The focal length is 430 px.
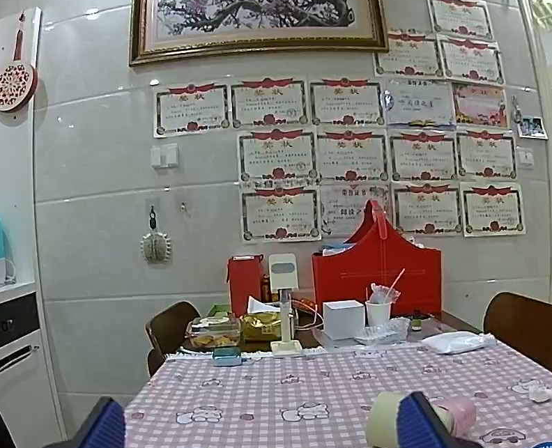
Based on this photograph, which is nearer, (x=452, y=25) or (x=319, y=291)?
(x=319, y=291)

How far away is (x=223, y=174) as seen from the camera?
60.35 inches

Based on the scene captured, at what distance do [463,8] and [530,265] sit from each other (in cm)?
109.1

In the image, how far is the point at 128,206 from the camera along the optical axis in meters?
1.534

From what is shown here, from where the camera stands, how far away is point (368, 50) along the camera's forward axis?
4.995 feet

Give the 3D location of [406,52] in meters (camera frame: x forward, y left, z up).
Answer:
(1.528, -0.502, 0.675)

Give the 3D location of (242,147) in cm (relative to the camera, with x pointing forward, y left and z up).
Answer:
(153.3, 11.6, 27.7)

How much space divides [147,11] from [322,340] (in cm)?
138.9

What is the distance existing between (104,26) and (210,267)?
1.086 meters

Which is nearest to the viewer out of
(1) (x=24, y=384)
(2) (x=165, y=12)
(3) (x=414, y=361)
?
(3) (x=414, y=361)

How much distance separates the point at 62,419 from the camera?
1.512 meters

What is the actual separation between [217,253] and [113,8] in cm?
111.6

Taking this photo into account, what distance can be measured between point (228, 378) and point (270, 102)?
1.033m

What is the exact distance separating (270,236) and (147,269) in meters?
0.466

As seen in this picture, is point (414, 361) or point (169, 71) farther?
point (169, 71)

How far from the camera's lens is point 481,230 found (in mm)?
1525

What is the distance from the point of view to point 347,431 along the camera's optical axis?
58.2 cm

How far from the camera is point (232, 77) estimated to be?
153.4 cm

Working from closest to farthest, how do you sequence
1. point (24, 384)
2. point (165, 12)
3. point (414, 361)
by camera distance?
point (414, 361) → point (24, 384) → point (165, 12)

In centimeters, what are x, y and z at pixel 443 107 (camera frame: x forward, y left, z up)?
(152.7, -63.7, 46.0)

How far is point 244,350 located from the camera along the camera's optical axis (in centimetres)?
104.5

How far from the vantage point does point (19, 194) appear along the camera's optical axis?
1.511 m

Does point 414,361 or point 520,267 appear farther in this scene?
point 520,267
